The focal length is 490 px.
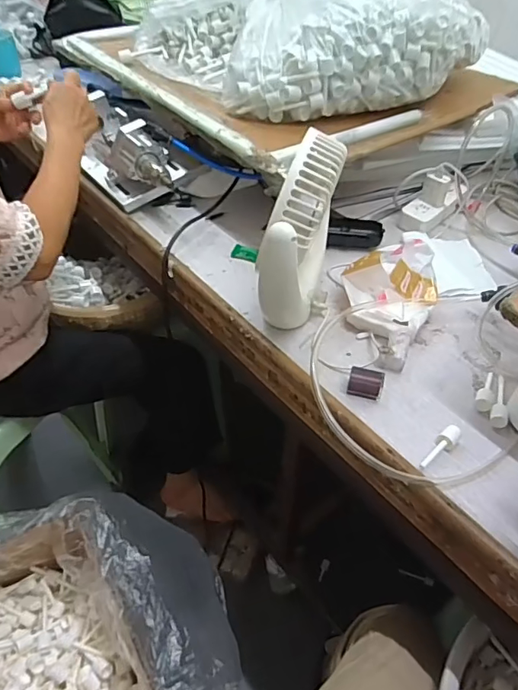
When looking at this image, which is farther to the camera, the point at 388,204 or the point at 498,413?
the point at 388,204

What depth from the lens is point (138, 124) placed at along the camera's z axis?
797mm

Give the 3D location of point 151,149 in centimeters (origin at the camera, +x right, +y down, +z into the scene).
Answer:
(-15.9, -29.4, 77.5)

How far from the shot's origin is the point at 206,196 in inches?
33.16

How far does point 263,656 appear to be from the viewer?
993 mm

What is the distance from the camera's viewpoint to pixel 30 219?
62.6 cm

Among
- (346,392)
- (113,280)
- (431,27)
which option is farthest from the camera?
(113,280)

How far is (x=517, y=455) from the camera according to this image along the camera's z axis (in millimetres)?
491

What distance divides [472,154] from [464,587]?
0.759 m

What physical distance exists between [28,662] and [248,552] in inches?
19.94

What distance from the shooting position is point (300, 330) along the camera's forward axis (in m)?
0.625

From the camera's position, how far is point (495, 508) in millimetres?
447

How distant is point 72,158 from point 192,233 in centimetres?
18.6

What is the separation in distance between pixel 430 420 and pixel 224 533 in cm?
73.1

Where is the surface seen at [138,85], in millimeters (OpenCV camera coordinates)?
(-196, -429, 857)

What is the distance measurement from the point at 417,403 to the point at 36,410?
26.62 inches

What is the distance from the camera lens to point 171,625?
23.62 inches

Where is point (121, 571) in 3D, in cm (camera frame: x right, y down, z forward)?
(-17.3, 29.1, 63.6)

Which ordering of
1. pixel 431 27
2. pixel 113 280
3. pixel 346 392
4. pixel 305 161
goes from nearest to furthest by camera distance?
pixel 305 161
pixel 346 392
pixel 431 27
pixel 113 280

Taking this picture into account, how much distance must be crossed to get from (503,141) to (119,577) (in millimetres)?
928

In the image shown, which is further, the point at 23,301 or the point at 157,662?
the point at 23,301

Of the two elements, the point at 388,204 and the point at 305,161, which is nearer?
the point at 305,161

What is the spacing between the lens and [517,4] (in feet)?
4.301
